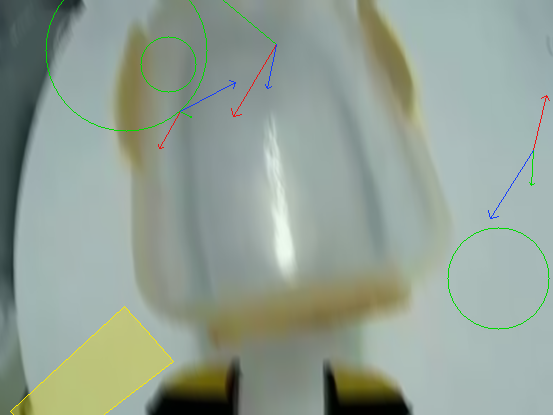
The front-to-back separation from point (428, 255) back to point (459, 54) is 0.050 m.
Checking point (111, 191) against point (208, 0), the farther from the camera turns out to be point (208, 0).
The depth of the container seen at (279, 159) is 0.176 m.
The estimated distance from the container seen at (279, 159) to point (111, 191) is 0.110 m.
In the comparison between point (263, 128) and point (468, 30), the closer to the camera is point (263, 128).
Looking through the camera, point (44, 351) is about 0.144 m away.
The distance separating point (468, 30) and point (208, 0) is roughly 0.255 m.
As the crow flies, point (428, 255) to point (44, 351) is 0.259 m.
